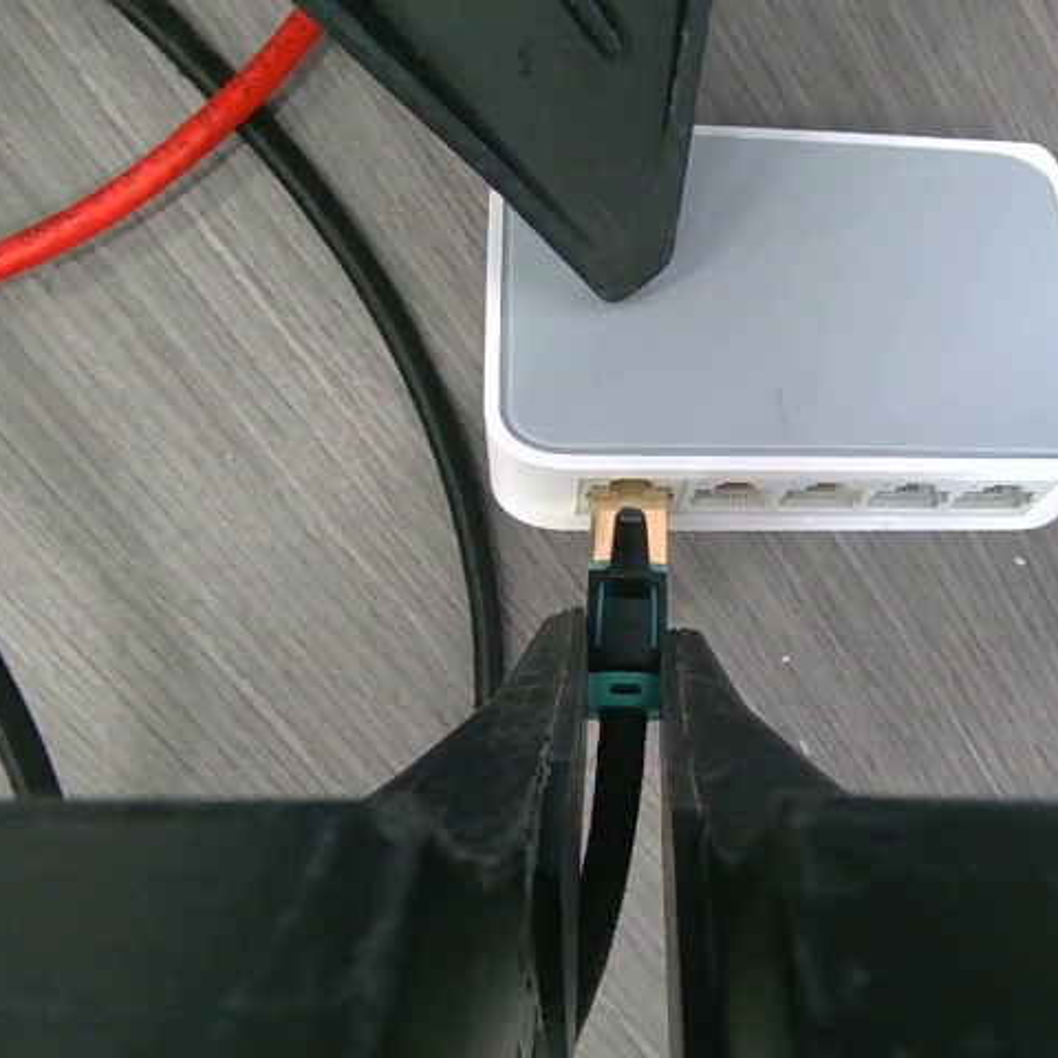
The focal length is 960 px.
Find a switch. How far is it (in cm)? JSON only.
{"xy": [810, 331], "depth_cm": 14.9}
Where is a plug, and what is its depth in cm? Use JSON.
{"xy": [624, 600], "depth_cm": 13.8}
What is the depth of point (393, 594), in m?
0.20
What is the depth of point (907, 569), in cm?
21.2
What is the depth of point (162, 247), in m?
0.18
